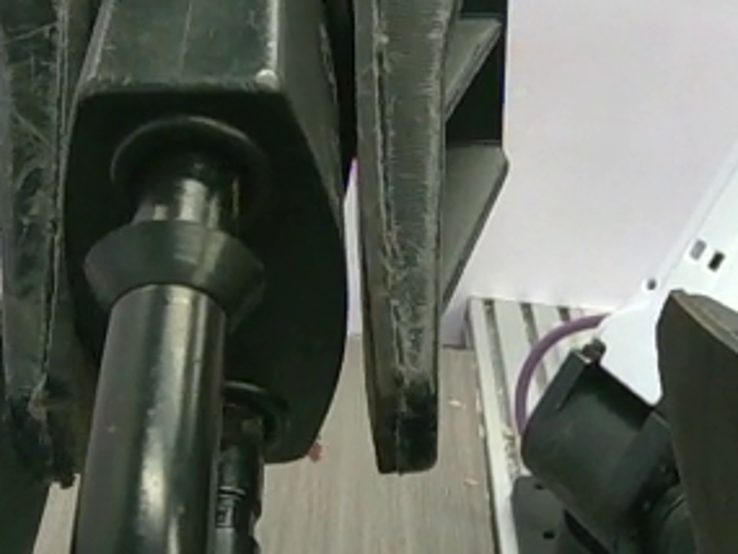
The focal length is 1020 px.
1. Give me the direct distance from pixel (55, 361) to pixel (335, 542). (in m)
About 0.480 m.
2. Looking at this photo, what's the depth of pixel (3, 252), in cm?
The depth is 10.0 cm.
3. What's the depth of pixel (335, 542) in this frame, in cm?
Approximately 56.0 cm.
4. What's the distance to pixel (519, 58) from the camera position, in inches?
27.8 in from the camera.
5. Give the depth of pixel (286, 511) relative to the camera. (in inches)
It's roughly 22.7 in from the lens.
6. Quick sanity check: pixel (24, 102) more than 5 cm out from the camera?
Yes
